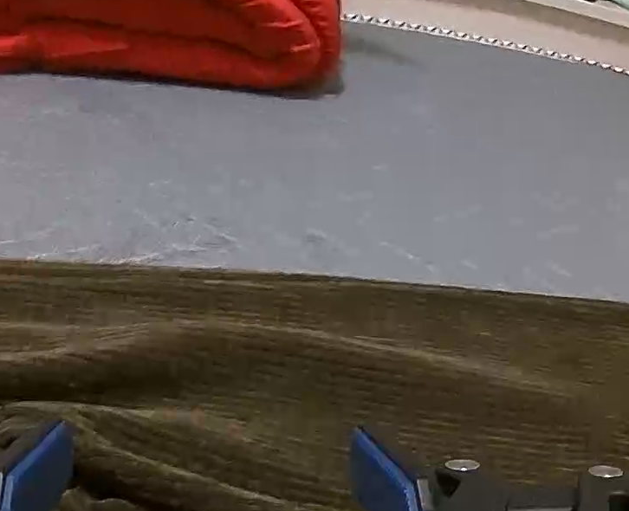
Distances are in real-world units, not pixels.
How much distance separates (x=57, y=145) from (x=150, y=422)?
45.6 centimetres

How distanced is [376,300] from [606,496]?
344mm

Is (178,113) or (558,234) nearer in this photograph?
(558,234)

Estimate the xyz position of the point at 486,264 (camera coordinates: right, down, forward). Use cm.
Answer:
(14.7, 0.7, 54.1)

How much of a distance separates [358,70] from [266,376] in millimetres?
755

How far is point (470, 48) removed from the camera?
1241 mm

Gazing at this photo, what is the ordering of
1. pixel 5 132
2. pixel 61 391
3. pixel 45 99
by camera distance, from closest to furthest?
1. pixel 61 391
2. pixel 5 132
3. pixel 45 99

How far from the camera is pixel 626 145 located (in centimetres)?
88.2

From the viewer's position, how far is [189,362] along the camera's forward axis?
337mm

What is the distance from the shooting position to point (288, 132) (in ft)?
2.445

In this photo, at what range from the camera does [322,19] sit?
814 mm

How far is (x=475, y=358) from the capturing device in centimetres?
40.0

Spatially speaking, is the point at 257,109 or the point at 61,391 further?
the point at 257,109

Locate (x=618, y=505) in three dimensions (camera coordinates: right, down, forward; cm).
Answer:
(4.5, 3.4, 8.1)

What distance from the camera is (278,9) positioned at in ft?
2.548

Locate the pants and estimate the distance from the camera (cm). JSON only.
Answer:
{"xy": [262, 365], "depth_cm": 34.6}

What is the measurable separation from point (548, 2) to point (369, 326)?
1.143 m

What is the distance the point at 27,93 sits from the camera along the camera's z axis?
2.584 ft
